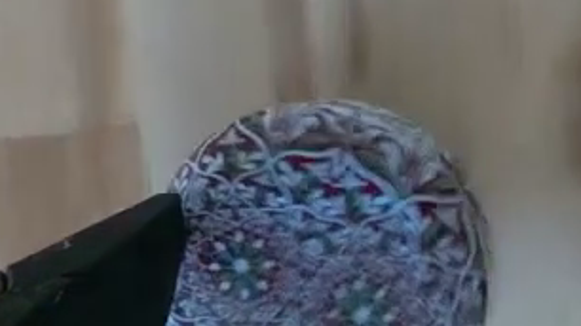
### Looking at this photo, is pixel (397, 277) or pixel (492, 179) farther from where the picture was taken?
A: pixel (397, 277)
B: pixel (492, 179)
B: pixel (492, 179)

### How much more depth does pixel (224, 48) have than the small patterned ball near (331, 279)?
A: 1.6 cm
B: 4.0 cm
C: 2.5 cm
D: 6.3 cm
B: 4.0 cm

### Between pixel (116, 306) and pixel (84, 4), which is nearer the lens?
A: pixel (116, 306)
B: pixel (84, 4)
A: pixel (116, 306)

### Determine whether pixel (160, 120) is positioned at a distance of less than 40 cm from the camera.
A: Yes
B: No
A: Yes

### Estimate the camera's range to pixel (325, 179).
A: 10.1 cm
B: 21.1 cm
A: 10.1 cm

